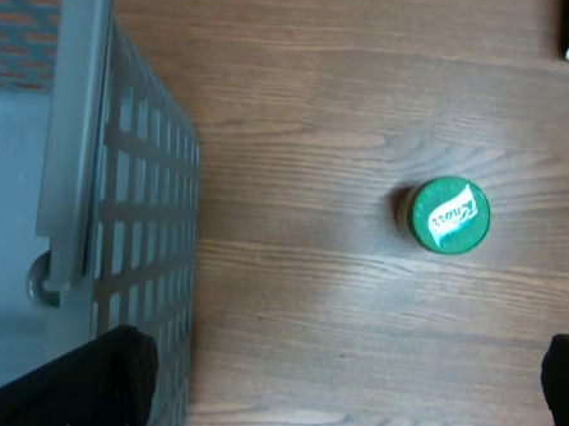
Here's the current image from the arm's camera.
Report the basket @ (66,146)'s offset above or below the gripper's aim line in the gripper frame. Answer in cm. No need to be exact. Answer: 3 up
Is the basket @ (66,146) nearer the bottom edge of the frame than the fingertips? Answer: no
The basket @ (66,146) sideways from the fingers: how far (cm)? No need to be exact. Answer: 10 to the left
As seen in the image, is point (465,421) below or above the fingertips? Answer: below
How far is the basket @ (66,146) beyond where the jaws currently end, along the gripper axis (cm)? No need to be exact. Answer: 7
